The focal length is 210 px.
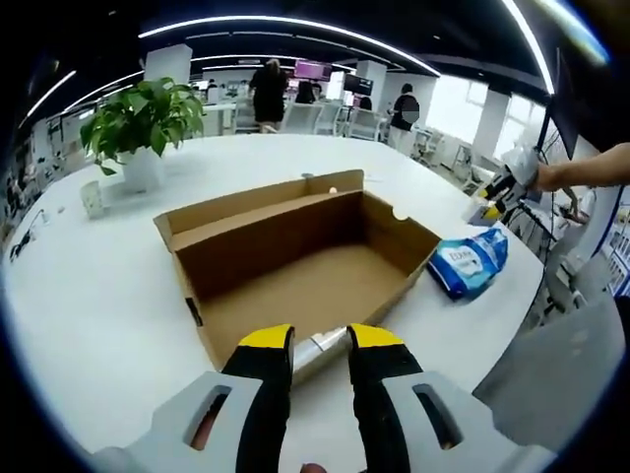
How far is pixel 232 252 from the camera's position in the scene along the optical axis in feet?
0.733

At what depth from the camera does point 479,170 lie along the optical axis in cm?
170.0

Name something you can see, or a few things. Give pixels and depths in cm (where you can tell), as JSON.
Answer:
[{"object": "potted plant", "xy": [143, 123]}, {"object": "blue wipes pack", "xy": [471, 261], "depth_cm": 31.4}, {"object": "brown shoe box", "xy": [295, 271], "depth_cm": 29.1}, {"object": "white table", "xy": [98, 296]}, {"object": "small cup", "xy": [92, 197]}]

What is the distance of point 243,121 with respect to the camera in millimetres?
2537

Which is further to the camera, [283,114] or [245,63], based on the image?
[245,63]

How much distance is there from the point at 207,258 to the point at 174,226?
14.4 centimetres

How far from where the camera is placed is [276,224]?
24.9 centimetres

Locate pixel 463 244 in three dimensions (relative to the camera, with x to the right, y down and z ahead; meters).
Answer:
(0.289, 0.021, 0.358)

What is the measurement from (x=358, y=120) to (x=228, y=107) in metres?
1.994

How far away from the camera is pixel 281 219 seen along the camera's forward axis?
0.824ft

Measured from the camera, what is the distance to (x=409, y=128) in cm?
304.6

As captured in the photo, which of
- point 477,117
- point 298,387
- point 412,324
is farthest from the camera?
point 477,117

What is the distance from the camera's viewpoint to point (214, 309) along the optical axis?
217 mm

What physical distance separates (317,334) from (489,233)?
445 mm

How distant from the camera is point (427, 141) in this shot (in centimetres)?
391.3

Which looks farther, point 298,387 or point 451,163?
point 451,163

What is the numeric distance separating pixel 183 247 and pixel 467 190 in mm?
2639

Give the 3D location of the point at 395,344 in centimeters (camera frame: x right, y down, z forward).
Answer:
(3.5, 5.3, 8.7)
